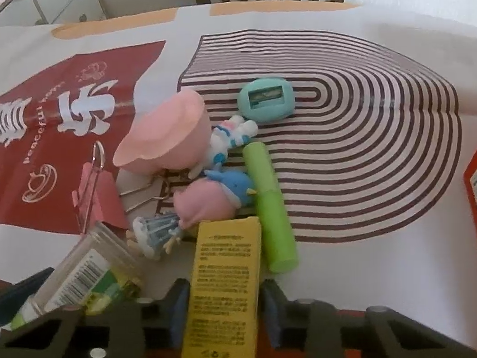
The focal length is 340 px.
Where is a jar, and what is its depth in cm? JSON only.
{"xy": [84, 274], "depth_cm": 14.9}
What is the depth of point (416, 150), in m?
0.201
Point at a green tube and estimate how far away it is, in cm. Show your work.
Pixel: (272, 207)
Endpoints: (255, 210), (285, 204)
Size in the image = √((285 - 255)² + (210 - 204)²) = 31 px
True size ≈ 1.7 cm
Distance from the camera = focal length × true size / size in the image = 340 × 1.7 / 31 = 18.6 cm
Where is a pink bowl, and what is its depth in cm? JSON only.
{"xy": [166, 138], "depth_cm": 19.8}
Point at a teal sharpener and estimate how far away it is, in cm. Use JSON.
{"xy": [265, 98], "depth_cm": 21.9}
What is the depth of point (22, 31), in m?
0.410
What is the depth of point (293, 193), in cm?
19.7
